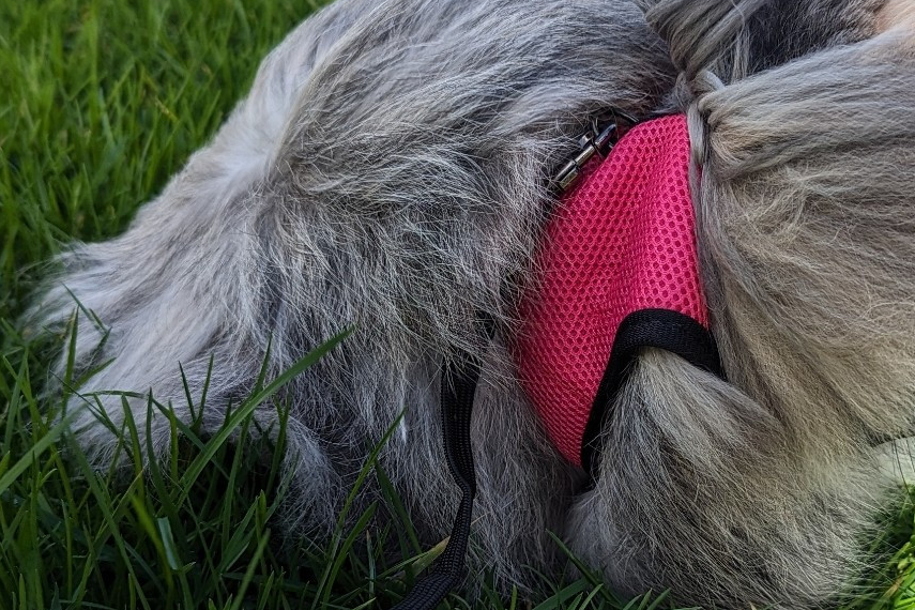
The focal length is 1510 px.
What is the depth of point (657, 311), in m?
0.365
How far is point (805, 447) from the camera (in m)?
0.385
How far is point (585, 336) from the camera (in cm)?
38.3
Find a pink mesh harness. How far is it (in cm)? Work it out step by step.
Position in the image: (613, 284)
Opposite edges: (562, 455), (677, 112)
Apparent span = sqrt((677 - 562)**2 + (455 - 112)**2) = 362 px
True span ~ 9.1 cm
Distance = focal length * true span / apparent span = 1510 * 9.1 / 362 = 38.0 cm
